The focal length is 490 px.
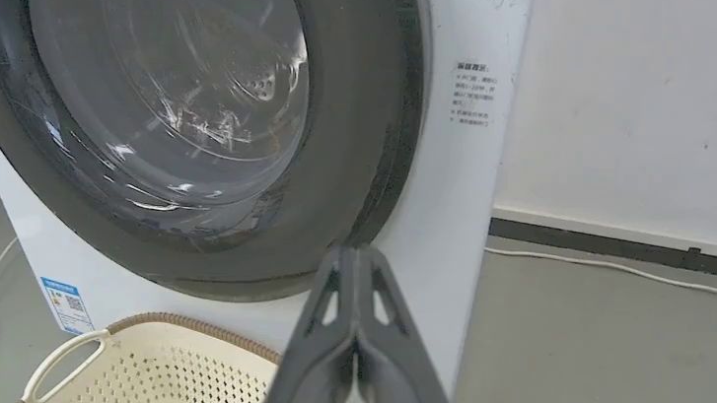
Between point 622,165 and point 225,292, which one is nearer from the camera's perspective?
point 225,292

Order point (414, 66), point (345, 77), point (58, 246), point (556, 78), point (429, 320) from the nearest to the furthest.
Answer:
point (414, 66), point (345, 77), point (429, 320), point (58, 246), point (556, 78)

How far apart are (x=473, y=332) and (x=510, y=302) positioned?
0.349 ft

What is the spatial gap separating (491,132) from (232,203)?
0.258 metres

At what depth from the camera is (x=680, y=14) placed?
29.67 inches

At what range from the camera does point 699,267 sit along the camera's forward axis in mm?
911

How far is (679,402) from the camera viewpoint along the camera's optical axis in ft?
2.228

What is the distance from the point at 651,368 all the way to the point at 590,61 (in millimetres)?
502

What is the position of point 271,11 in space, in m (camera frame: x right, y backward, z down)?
(-0.073, -0.410, -0.158)

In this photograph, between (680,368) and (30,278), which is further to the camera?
(30,278)

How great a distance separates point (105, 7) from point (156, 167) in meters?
0.166

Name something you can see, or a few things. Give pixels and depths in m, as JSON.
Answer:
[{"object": "door", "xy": [365, 79], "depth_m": 0.351}]

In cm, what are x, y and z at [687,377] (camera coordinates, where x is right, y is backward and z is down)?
(49.8, -71.6, 26.7)

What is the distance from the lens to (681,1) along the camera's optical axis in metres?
0.747

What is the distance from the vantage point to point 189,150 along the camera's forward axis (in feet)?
1.712

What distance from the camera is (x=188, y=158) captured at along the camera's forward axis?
0.523 metres

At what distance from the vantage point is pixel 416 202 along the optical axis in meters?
0.424

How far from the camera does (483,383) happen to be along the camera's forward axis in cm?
71.0
